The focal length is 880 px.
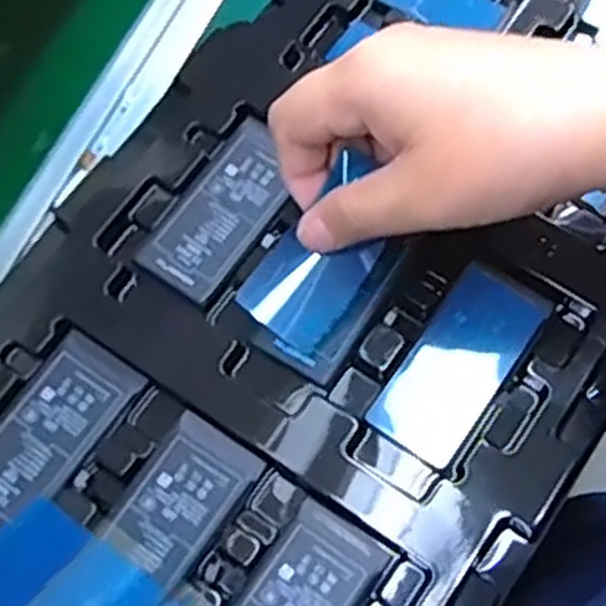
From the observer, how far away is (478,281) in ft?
1.080

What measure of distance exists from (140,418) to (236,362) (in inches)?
1.57

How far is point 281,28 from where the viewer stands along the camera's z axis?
53.2cm

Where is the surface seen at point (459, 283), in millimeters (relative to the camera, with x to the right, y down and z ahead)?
(60, -7, 330)

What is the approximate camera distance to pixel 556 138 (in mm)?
248

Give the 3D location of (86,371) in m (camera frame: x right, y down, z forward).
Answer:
(-0.080, 0.026, 0.336)

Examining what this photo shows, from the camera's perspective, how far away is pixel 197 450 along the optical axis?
320mm

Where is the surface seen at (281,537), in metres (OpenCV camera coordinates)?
(-0.007, 0.082, 0.306)

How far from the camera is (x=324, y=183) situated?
12.51 inches

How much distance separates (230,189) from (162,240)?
0.034 meters

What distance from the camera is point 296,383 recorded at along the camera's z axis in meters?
0.326

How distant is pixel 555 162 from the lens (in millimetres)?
251

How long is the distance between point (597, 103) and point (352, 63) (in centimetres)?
7.5

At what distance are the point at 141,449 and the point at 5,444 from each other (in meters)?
0.051

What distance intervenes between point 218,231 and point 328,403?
3.28 inches

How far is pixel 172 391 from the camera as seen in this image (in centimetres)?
32.7

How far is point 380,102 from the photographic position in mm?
266
